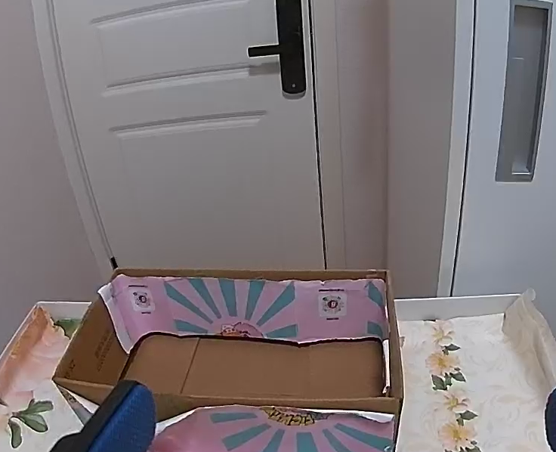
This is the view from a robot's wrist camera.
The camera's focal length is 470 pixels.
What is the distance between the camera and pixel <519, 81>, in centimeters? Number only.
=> 40
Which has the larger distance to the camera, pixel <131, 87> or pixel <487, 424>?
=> pixel <131, 87>
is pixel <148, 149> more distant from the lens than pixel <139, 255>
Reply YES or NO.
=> NO
